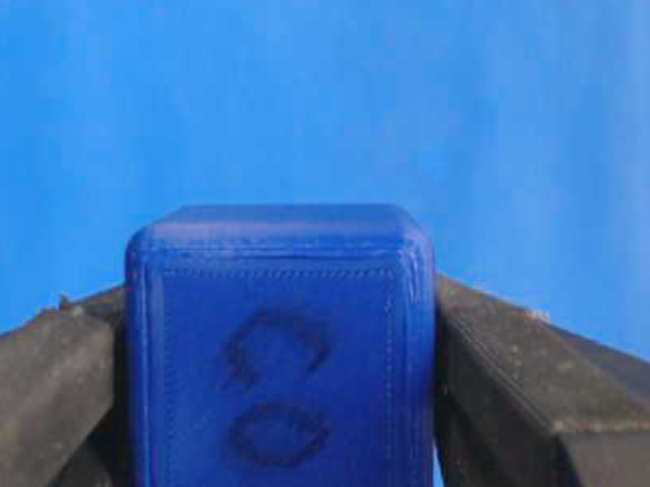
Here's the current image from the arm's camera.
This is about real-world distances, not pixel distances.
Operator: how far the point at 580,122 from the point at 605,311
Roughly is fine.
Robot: Around 0.07 m, point to point.
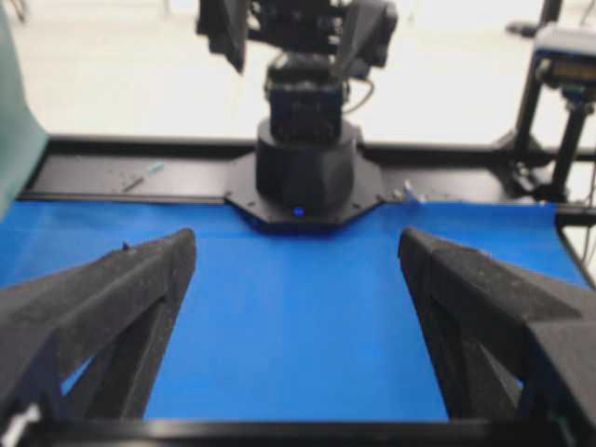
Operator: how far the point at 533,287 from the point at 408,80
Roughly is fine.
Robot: Around 3.02 m, point to point.
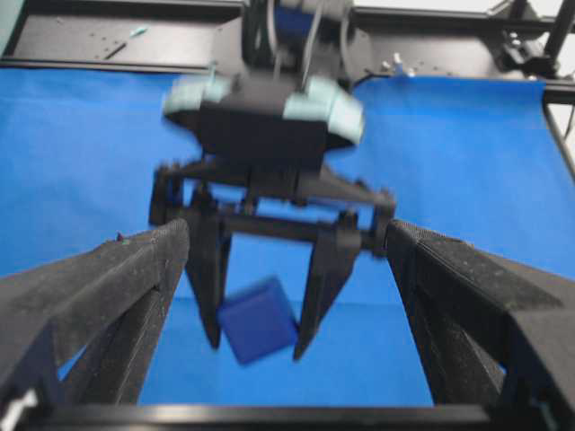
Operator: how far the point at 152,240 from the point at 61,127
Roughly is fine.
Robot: Around 0.54 m, point to point.
